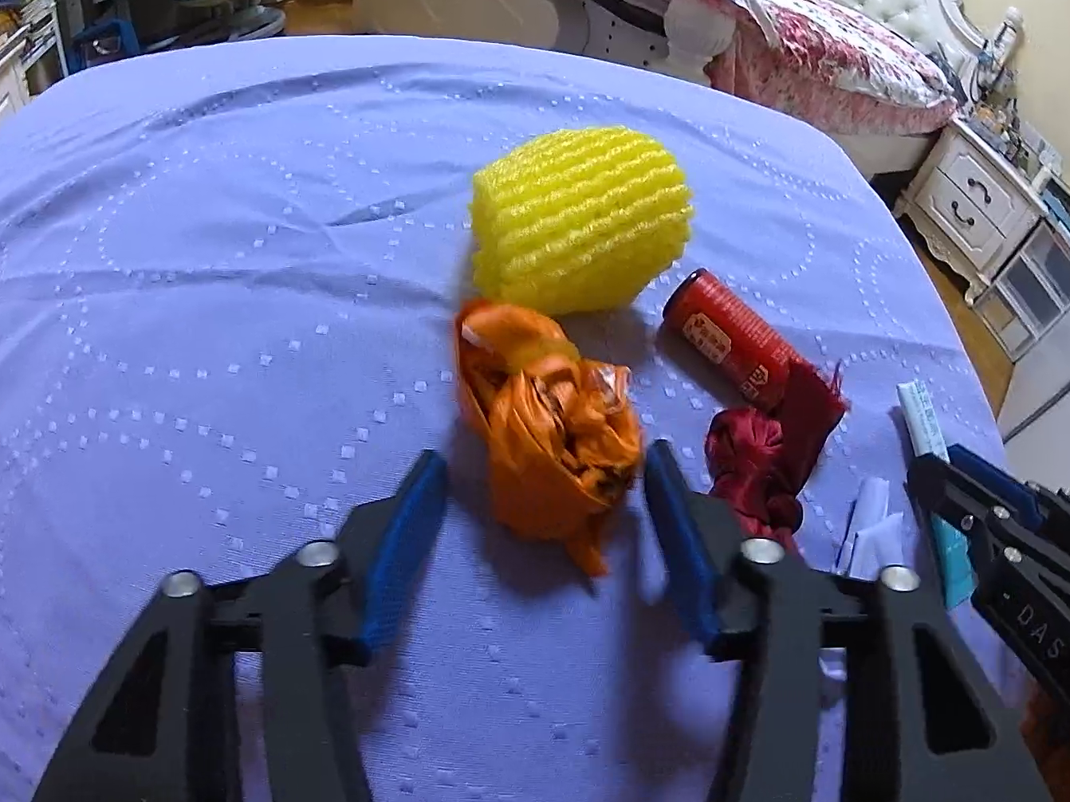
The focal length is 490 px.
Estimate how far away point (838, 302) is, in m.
0.198
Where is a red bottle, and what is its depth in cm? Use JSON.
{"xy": [729, 337], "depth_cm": 14.8}
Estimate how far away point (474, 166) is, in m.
0.210
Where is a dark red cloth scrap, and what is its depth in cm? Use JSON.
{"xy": [757, 457], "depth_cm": 12.1}
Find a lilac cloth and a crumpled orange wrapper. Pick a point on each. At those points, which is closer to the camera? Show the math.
Lilac cloth: pixel (178, 249), depth ≈ 15.0 cm
Crumpled orange wrapper: pixel (545, 433), depth ≈ 10.0 cm
Depths: 10.0 < 15.0
Answer: crumpled orange wrapper
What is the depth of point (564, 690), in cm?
9.3
